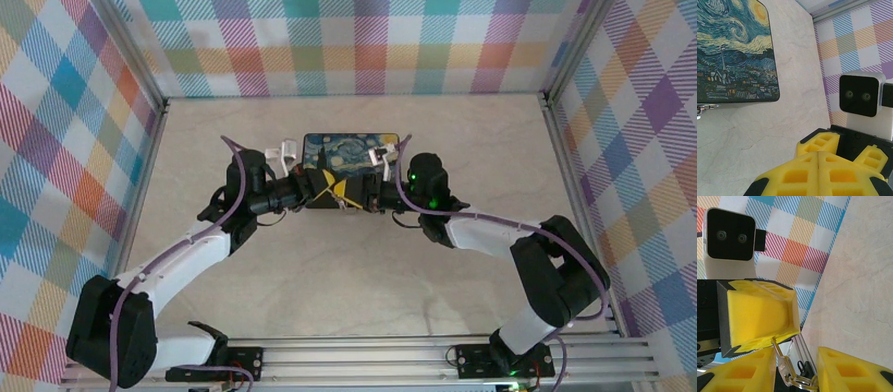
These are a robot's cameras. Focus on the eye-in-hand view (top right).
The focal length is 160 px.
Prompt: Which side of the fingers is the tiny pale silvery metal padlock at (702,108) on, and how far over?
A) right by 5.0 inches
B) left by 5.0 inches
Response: B) left by 5.0 inches

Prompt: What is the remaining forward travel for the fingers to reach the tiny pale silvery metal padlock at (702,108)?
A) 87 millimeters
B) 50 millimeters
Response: A) 87 millimeters

